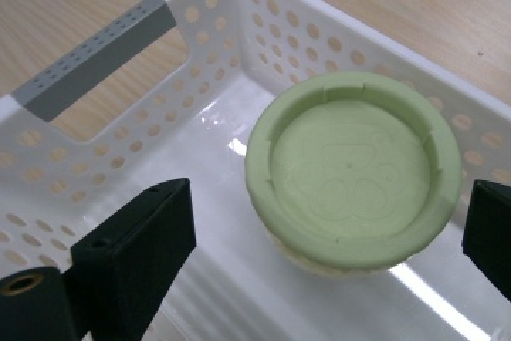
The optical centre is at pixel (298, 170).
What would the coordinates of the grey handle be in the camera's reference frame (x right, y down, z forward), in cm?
-10.7, -3.7, 13.6
